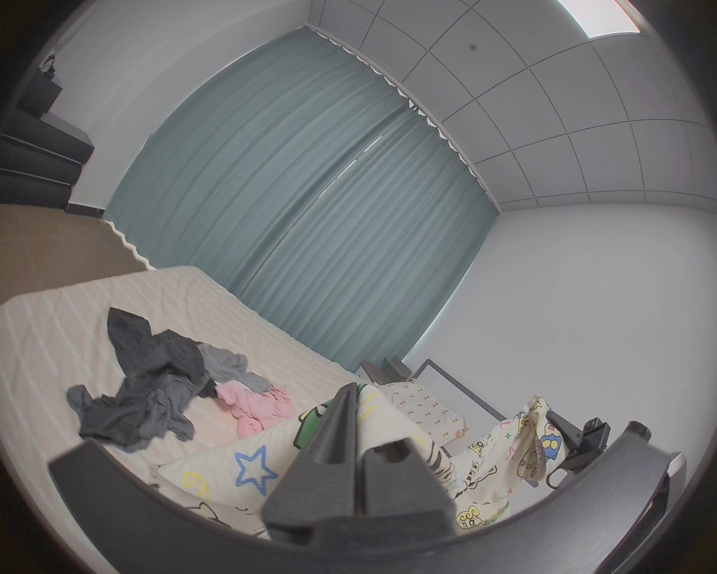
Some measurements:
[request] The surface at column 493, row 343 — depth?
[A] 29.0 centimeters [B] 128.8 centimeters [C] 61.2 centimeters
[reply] [B] 128.8 centimeters
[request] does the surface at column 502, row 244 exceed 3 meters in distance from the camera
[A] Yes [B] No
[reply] [B] No
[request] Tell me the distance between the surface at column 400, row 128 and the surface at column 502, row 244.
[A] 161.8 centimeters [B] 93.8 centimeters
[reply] [A] 161.8 centimeters
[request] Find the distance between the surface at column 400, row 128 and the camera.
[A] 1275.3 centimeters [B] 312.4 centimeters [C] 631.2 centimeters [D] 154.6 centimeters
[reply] [D] 154.6 centimeters
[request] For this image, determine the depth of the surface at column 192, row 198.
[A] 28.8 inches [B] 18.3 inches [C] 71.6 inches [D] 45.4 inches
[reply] [D] 45.4 inches
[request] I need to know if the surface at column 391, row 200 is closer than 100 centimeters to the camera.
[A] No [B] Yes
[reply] [A] No
